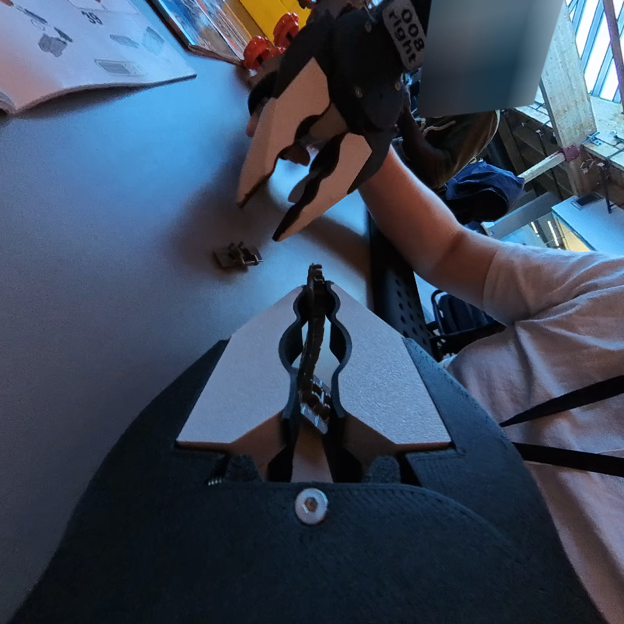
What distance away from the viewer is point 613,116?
4764 millimetres

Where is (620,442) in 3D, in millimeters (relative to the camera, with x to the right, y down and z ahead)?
(277, 117, 241)

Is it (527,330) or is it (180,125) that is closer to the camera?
(180,125)

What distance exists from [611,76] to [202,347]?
8.12 metres

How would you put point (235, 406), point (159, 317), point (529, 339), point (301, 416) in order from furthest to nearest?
point (529, 339) > point (301, 416) > point (159, 317) > point (235, 406)

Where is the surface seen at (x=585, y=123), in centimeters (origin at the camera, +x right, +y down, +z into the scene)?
(485.0, -333.7, 478.7)

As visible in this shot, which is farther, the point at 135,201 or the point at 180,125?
the point at 180,125

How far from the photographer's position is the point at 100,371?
0.349 feet

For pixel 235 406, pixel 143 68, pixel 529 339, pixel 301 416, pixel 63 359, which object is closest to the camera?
pixel 235 406

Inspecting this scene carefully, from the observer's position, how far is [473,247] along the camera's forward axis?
14.76 inches

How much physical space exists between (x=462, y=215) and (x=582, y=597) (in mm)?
1436

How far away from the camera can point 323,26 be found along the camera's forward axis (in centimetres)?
17.4

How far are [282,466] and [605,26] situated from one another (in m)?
8.09

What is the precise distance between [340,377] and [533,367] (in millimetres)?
335

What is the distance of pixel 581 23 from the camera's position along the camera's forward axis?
4.58m

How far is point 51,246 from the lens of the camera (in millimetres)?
113

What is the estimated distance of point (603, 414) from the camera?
0.26 meters

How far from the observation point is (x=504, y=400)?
0.32 metres

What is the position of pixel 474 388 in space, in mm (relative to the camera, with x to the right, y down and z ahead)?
(205, 97, 344)

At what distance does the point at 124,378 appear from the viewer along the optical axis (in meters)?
0.11

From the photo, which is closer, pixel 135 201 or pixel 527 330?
pixel 135 201

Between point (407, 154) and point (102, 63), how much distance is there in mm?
1132

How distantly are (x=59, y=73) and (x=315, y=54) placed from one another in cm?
13.8
